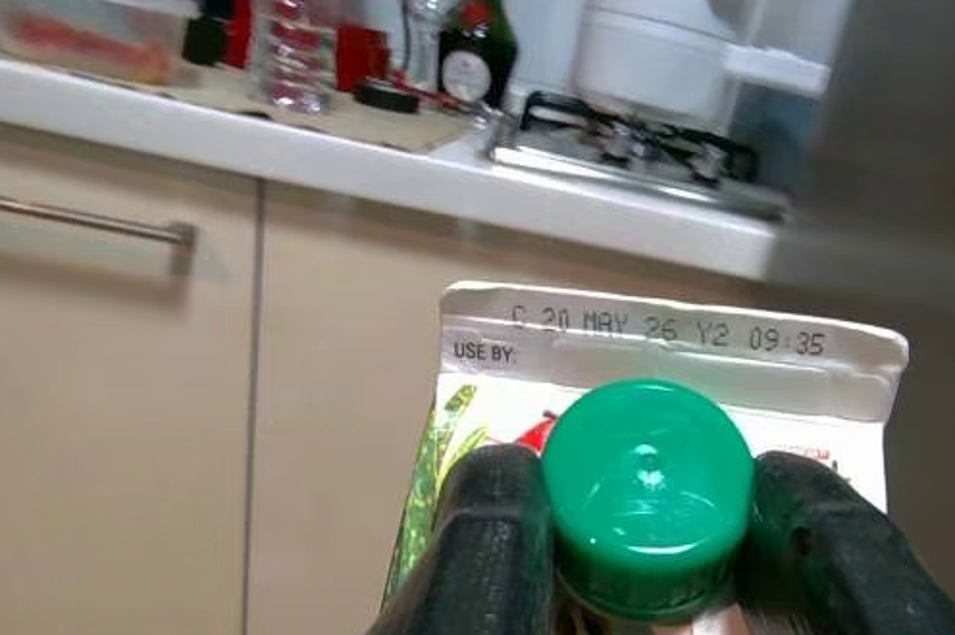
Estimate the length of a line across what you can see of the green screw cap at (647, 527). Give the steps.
Actual span ≈ 3.1 cm
Edge pixels: (647, 380), (647, 620)
Span in the image = 620 - 380 = 240 px
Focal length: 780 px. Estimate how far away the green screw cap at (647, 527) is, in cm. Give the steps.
Distance = focal length * actual span / span in the image = 780 * 3.1 / 240 = 10.1 cm
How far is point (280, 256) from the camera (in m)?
0.57
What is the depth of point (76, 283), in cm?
57.5
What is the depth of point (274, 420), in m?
0.63
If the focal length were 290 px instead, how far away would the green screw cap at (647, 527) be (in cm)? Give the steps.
Distance = focal length * actual span / span in the image = 290 * 3.1 / 240 = 3.7 cm
